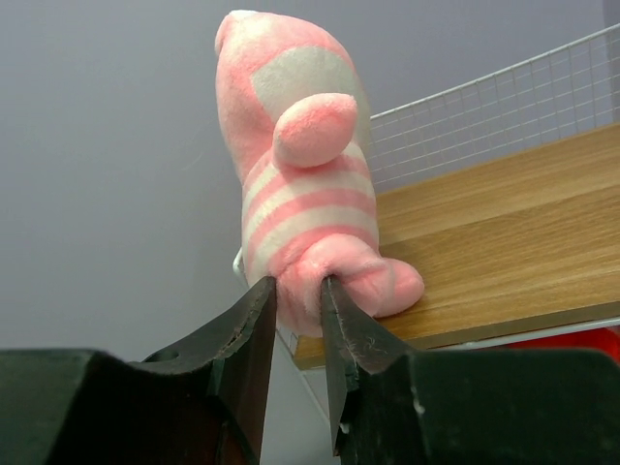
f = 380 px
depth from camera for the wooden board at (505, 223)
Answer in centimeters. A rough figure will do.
24
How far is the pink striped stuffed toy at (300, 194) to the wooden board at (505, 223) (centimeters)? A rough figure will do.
15
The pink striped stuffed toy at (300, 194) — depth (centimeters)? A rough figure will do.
16
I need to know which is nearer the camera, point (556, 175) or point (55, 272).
point (556, 175)
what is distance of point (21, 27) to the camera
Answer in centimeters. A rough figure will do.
35
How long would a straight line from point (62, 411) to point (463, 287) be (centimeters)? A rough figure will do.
20
